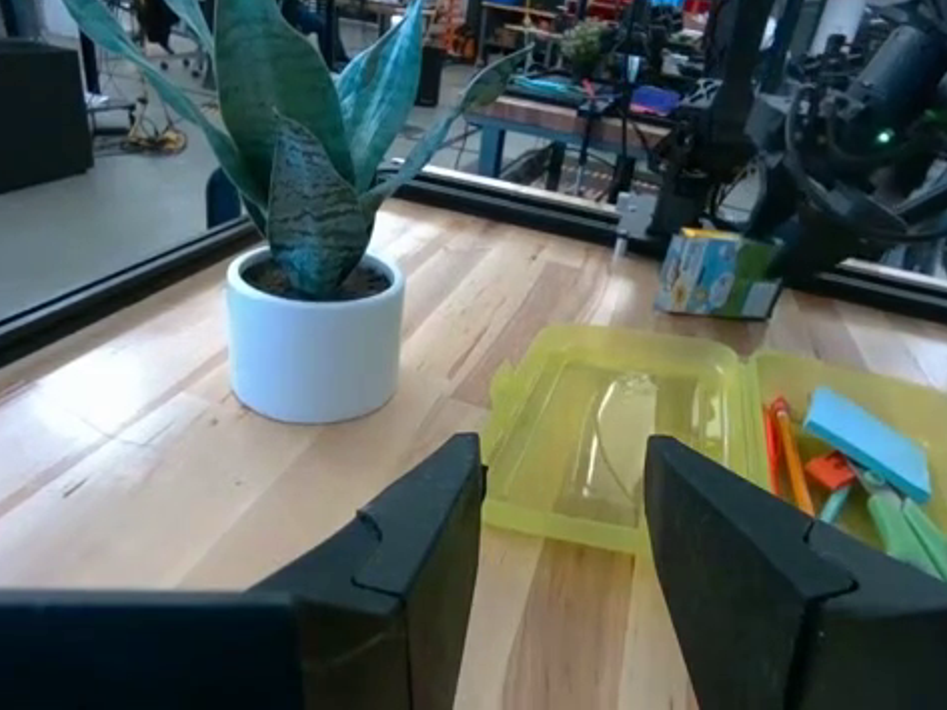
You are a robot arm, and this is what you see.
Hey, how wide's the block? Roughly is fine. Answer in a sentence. Measured across, the block comes to 4 inches.
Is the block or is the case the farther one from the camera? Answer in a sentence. Seen from the camera, of the block and the case the further one is the block.
